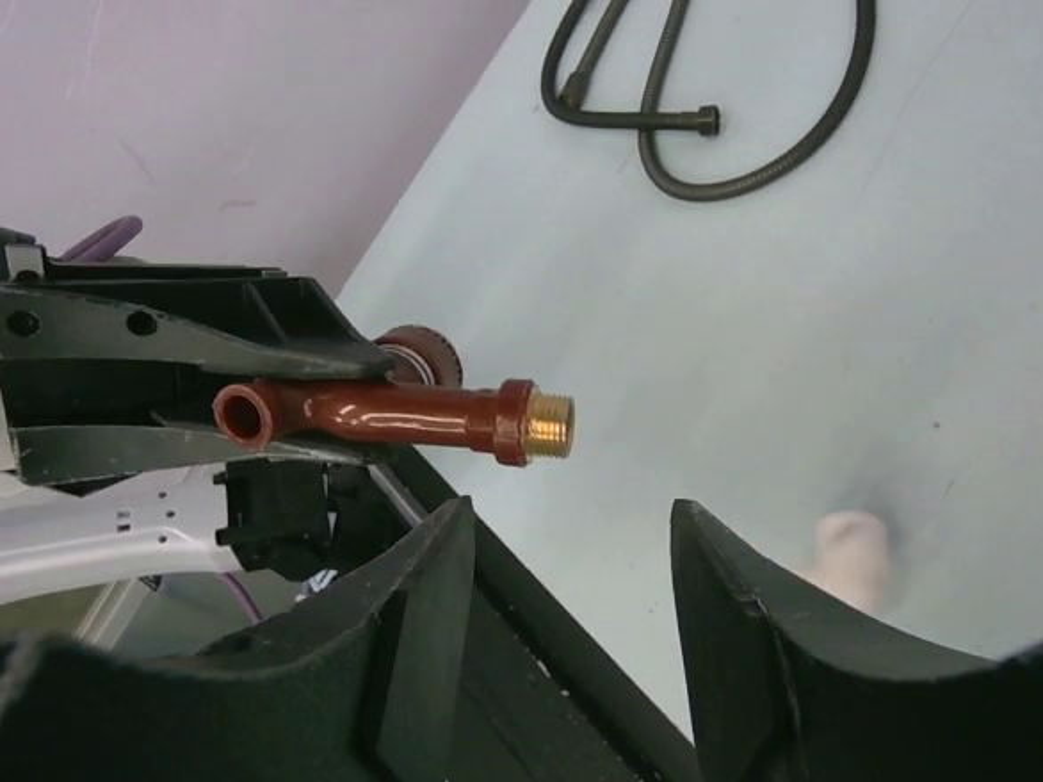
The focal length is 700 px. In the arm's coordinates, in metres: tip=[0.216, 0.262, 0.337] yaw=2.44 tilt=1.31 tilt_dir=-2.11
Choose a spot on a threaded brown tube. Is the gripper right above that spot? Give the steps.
Threaded brown tube: pixel (517, 423)
Spot straight below the gripper: (867, 630)
Offset right in the image ≈ -0.039 m
Offset up in the image ≈ 0.040 m
Image right, in the arm's axes = (cos(yaw), sin(yaw)) = (cos(2.44), sin(2.44)) = (-0.764, 0.645)
Image up, in the arm's axes = (-sin(yaw), cos(yaw)) = (-0.645, -0.764)
Move = offset right * image right + offset up * image up = -0.039 * (-0.764, 0.645) + 0.040 * (-0.645, -0.764) = (0.004, -0.056) m
Goal = tip + move = (0.216, 0.262) + (0.004, -0.056) = (0.220, 0.206) m
Distance to move = sqrt(0.004^2 + (-0.056)^2) = 0.056 m
Lined up (within 0.02 m)? 0.056 >= 0.02, so no
